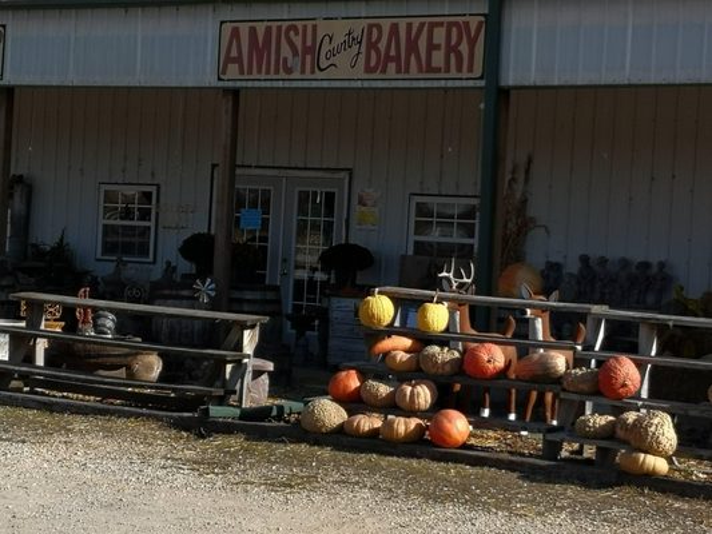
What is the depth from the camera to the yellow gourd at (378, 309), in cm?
1115.6
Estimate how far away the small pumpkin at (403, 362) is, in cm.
1096.1
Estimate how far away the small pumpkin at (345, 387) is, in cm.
1086.7
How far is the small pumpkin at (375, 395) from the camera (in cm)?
1068.0
